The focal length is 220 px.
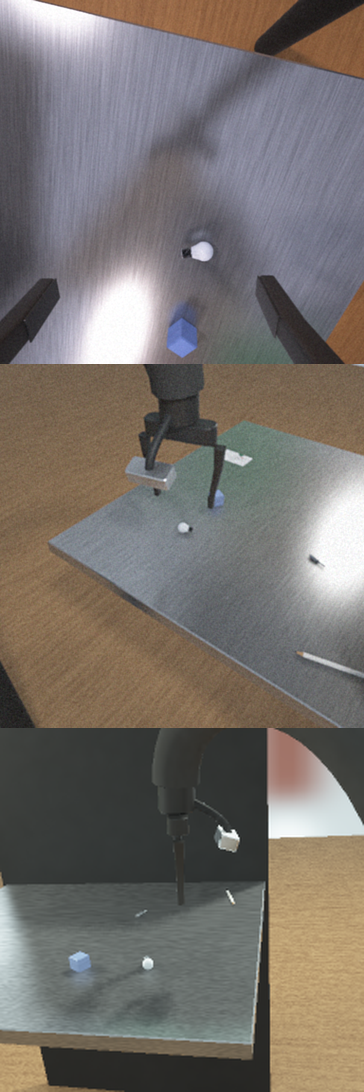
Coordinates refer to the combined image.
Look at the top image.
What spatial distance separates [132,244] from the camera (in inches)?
10.15

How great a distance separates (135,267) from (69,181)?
12.8 centimetres

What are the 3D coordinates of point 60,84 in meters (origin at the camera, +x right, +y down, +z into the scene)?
(-0.113, -0.090, 0.202)

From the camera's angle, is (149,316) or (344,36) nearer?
(149,316)

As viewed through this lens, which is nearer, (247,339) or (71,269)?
(71,269)

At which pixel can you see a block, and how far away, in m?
(182, 337), 0.269 m

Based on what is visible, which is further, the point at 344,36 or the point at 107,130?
the point at 344,36

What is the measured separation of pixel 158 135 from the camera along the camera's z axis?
216mm

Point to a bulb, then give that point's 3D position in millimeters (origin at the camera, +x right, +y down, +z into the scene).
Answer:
(199, 251), at (18, 76, 238)

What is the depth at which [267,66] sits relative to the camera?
0.19m

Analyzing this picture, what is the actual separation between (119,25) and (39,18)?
68 mm

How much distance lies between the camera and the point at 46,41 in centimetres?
19.1

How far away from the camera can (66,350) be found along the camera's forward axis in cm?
32.0

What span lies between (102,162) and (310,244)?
24.9cm

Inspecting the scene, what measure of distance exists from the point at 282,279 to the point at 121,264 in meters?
0.20

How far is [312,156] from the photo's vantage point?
0.719ft

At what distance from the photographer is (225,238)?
252 millimetres

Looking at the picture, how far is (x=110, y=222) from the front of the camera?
0.25 meters

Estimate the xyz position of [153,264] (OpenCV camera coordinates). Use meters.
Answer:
(-0.036, 0.100, 0.266)
